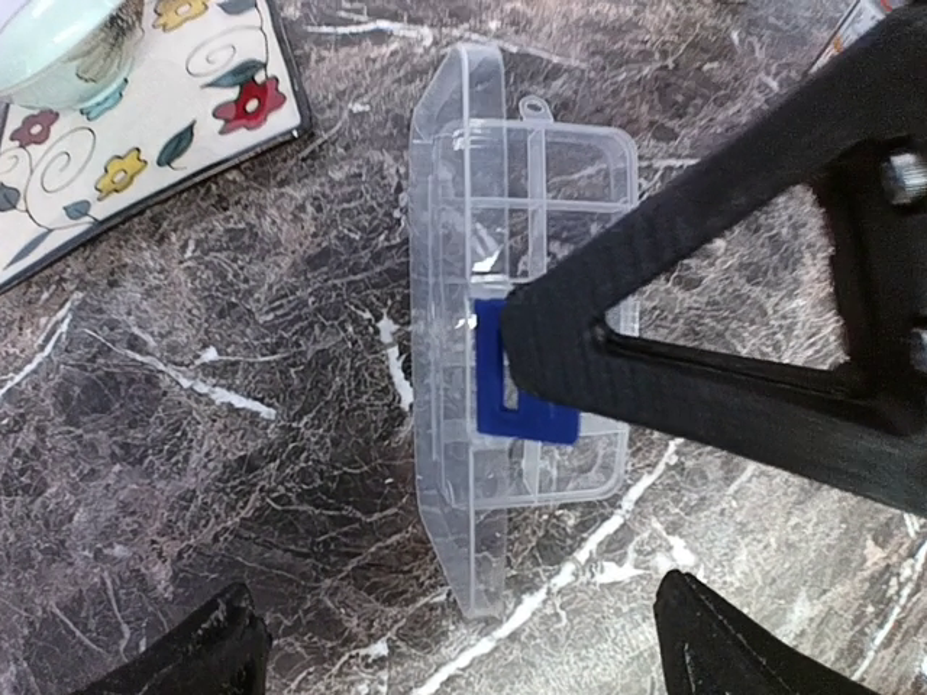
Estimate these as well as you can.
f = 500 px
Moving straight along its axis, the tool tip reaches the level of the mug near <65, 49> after 14.6 centimetres.
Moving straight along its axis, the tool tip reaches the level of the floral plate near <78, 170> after 17.4 centimetres.
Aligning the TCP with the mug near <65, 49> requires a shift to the left.
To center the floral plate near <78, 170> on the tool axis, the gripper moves 21.6 centimetres to the left and 9.3 centimetres up.
